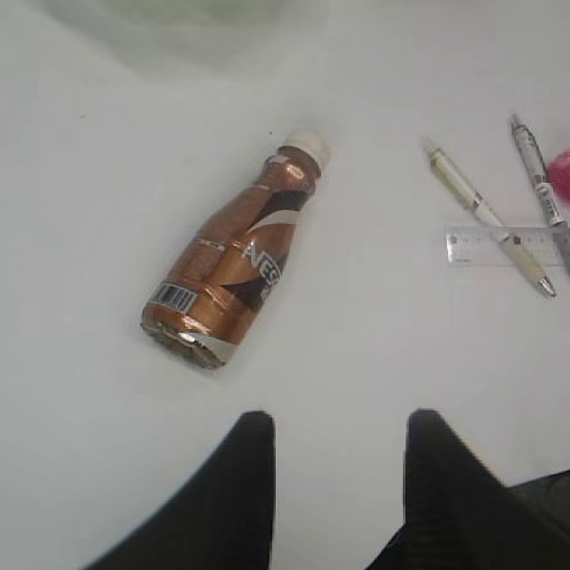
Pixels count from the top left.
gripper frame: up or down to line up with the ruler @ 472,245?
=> You'd move down.
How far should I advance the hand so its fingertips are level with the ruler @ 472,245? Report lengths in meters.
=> About 0.339 m along the axis.
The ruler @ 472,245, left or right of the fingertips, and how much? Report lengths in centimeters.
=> Something like 9.7 cm right.
